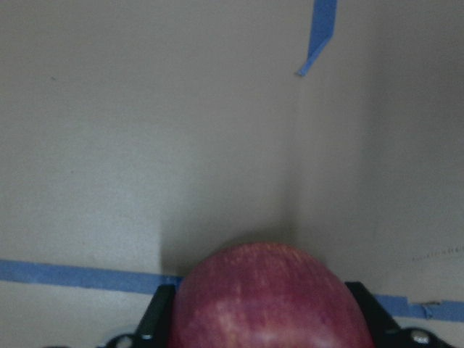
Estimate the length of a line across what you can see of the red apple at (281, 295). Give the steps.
Actual span ≈ 6.7 cm
Edge pixels: (176, 295), (351, 295)
Apparent span = 351 - 176 = 175 px
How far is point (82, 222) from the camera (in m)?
0.154
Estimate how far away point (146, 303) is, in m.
0.158
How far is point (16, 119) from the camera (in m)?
0.150
